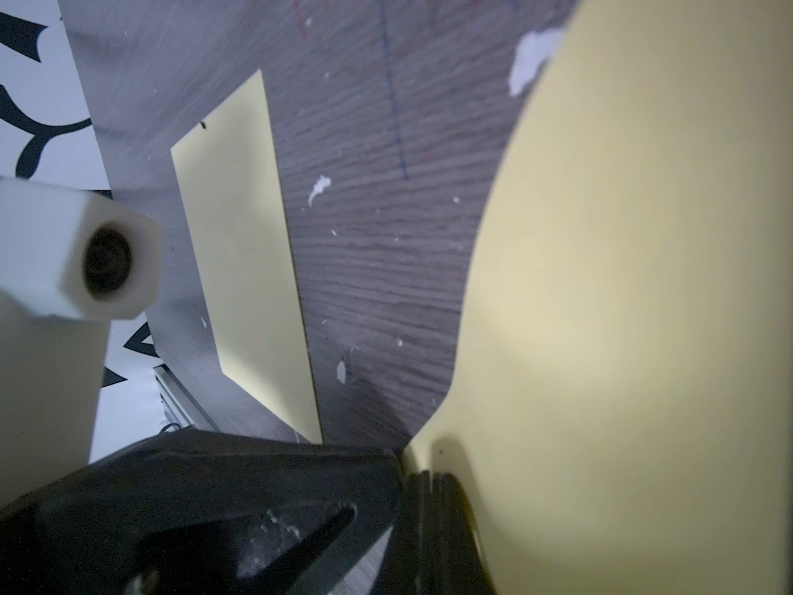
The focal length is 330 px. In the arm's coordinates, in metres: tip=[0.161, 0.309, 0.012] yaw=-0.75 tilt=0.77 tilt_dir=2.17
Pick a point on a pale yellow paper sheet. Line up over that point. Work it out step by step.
Pale yellow paper sheet: pixel (695, 75)
Spot straight below the gripper: (445, 487)
Error right in the picture ~ 0.041 m
Error up in the picture ~ 0.090 m
Picture right, in the arm's axes = (cos(yaw), sin(yaw)) = (cos(-0.75), sin(-0.75)) = (0.732, -0.682)
Picture up, in the arm's axes = (-sin(yaw), cos(yaw)) = (0.682, 0.732)
Move = error right * picture right + error up * picture up = 0.041 * (0.732, -0.682) + 0.090 * (0.682, 0.732) = (0.091, 0.038) m
New position = tip + move = (0.161, 0.309) + (0.091, 0.038) = (0.252, 0.347) m
Distance to move = sqrt(0.091**2 + 0.038**2) = 0.099 m
Lined up already (within 0.02 m)? 0.099 >= 0.02, so no
